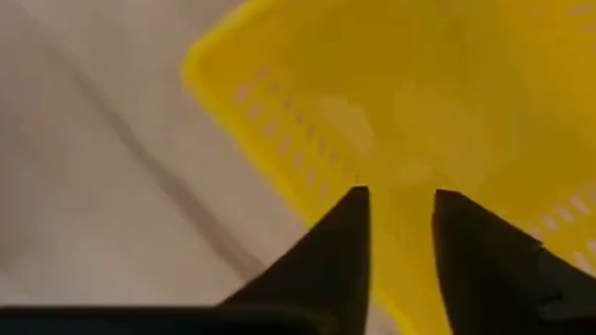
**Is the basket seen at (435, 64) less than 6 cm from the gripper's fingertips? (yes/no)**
no

